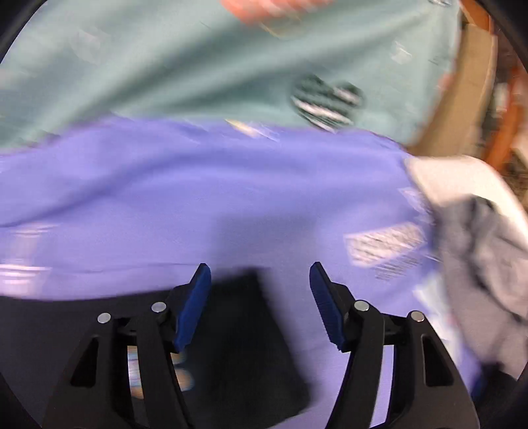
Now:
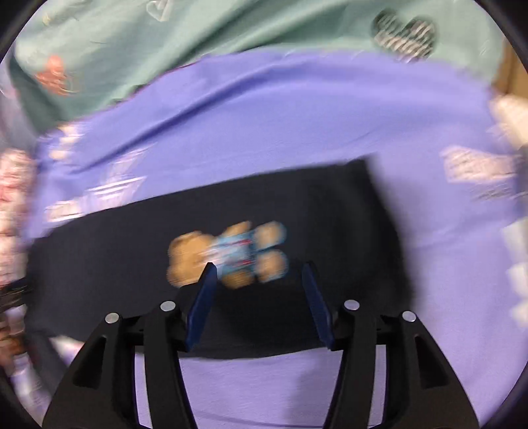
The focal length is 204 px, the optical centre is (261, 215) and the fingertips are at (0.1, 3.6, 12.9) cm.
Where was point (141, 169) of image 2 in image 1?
[44, 257]
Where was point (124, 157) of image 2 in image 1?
[27, 232]
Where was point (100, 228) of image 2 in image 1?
[11, 319]
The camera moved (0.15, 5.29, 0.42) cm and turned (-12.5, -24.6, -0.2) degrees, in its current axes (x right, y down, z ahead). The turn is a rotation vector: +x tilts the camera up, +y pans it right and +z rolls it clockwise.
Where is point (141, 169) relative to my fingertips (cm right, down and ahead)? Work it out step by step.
Same point in image 1: (44, 257)
Lens distortion: too large to triangulate
Depth by eye ≈ 21.3 cm
Right of the camera ≈ -14.8 cm
Down from the camera ≈ -5.6 cm
From the fingertips = (right, down, depth) − fingertips = (-14.8, -5.6, 21.3) − (0.1, 3.6, 12.9) = (-14.9, -9.2, 8.4) cm
Would closing now pinch that exact spot? no
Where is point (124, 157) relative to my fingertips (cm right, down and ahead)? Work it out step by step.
Same point in image 1: (27, 232)
Lens distortion: too large to triangulate
Depth by eye ≈ 23.6 cm
Right of the camera ≈ -19.8 cm
Down from the camera ≈ -8.4 cm
From the fingertips = (right, down, depth) − fingertips = (-19.8, -8.4, 23.6) − (0.1, 3.6, 12.9) = (-19.9, -12.0, 10.7) cm
Would closing now pinch that exact spot? no
